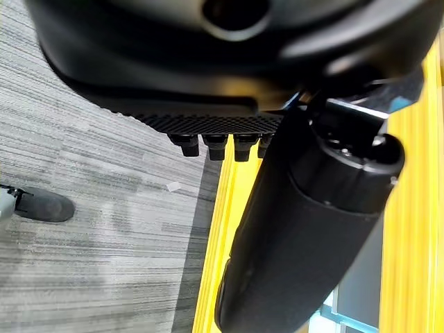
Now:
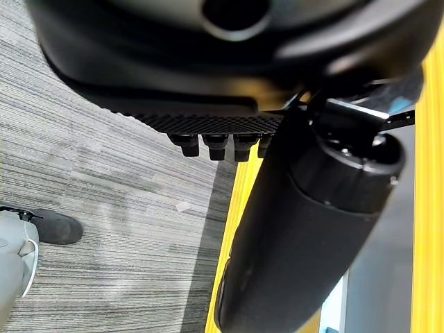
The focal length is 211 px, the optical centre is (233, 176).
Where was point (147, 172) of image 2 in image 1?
[136, 151]
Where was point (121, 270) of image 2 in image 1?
[114, 247]
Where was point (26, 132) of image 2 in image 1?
[13, 111]
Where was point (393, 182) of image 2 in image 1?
on the gripper
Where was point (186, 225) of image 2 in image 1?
[178, 205]
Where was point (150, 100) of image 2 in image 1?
on the gripper
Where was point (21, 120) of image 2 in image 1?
[7, 99]
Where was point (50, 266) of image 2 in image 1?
[44, 242]
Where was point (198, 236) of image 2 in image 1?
[190, 216]
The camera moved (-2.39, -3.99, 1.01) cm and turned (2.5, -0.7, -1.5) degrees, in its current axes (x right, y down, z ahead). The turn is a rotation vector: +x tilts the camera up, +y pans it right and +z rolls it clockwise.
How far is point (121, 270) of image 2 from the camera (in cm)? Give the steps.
In image 1: (114, 247)
Lens distortion: small
Without the rotation = (114, 247) rotated by (-2.5, 0.7, 1.5) degrees = (114, 254)
Disparity in y = 254 − 270 = -16 px
Pixels from centre = 254 − 176 = 78 px
Depth = (focal length × move down − pixels from centre × move ahead) ÷ disparity = (211 × (-3.99) − 78 × 1.01) ÷ (-16) = (-841.89 − 78.78) ÷ (-16) = -920.67 ÷ (-16) = 57.5 cm
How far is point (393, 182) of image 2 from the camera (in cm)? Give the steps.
In image 1: it moves with the camera, so can't triangulate
Depth by eye ≈ 5.8 cm
